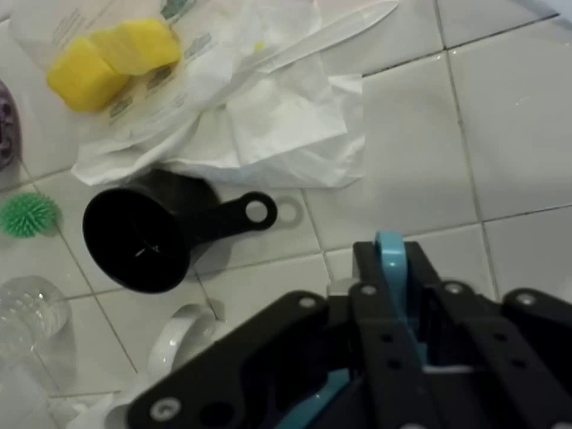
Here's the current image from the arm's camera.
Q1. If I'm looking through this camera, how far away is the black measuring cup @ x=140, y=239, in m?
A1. 0.339 m

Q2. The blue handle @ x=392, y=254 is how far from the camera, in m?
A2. 0.151 m

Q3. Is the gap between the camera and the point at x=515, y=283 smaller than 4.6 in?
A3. no

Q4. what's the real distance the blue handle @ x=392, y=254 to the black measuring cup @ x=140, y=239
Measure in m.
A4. 0.239 m

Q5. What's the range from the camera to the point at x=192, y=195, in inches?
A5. 11.6 in

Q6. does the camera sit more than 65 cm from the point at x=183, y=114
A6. no

